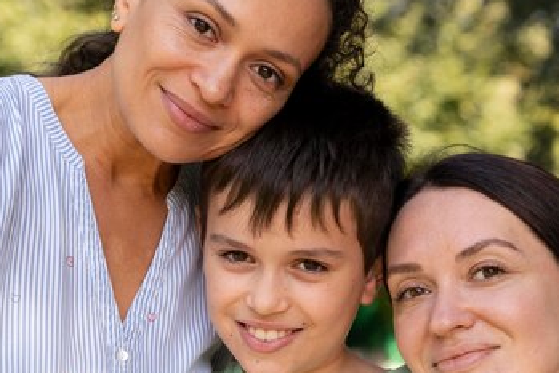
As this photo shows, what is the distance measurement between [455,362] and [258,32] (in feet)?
2.55

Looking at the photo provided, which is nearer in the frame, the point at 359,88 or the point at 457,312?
the point at 457,312

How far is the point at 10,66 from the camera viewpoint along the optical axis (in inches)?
401

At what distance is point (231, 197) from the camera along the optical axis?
8.63 ft

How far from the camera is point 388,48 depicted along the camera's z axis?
1334 centimetres

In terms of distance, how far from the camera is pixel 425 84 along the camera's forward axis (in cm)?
1435

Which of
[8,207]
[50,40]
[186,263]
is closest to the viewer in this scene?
[8,207]

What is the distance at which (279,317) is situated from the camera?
2594mm

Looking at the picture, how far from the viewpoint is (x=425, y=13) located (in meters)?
9.49

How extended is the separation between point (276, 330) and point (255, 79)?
57cm

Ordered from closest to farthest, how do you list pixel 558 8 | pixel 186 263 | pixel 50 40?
pixel 186 263 → pixel 558 8 → pixel 50 40

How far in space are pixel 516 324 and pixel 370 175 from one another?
54cm

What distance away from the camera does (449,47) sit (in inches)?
425

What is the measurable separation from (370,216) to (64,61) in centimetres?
84

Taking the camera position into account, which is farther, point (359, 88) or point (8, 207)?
point (359, 88)

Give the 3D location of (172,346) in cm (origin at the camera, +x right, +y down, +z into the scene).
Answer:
(-23, 35, 253)

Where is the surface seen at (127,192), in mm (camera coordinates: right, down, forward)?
(-330, 14, 2557)

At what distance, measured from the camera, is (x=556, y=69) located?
8469mm

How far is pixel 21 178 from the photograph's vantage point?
2.25 m

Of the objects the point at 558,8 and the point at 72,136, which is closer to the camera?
the point at 72,136

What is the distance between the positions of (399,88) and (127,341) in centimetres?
1182

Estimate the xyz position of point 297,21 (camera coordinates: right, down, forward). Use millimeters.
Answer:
(36, -338, 2407)

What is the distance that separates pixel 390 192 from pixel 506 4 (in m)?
6.13
